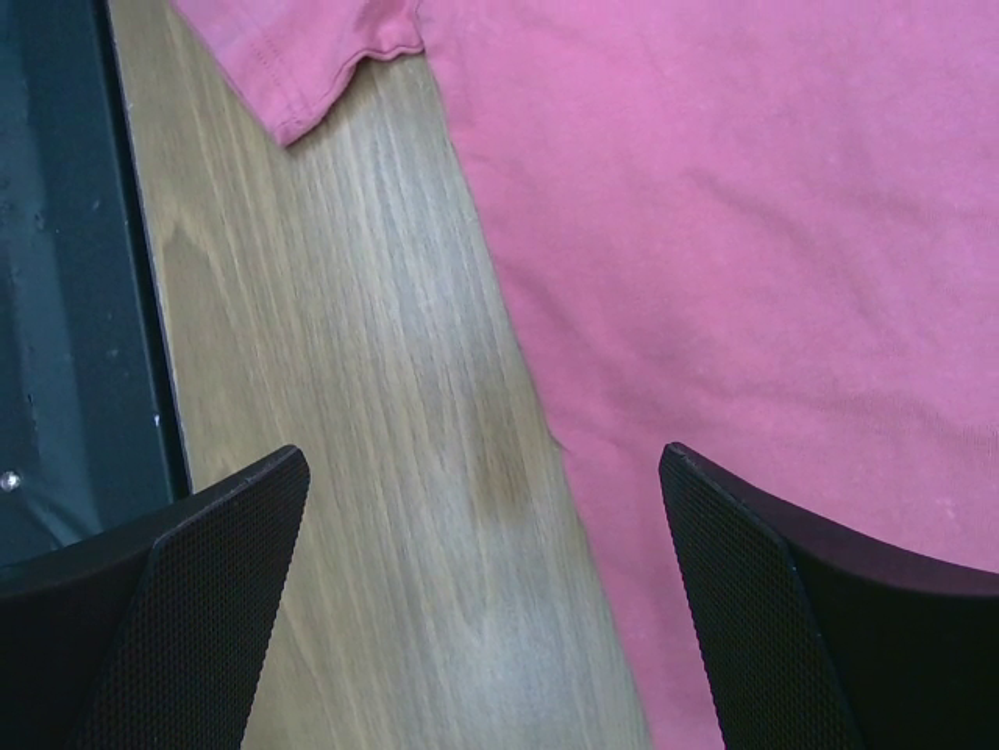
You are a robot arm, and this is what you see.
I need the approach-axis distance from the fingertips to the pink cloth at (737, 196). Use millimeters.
Around 111 mm.

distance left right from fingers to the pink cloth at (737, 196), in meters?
0.092 m right.

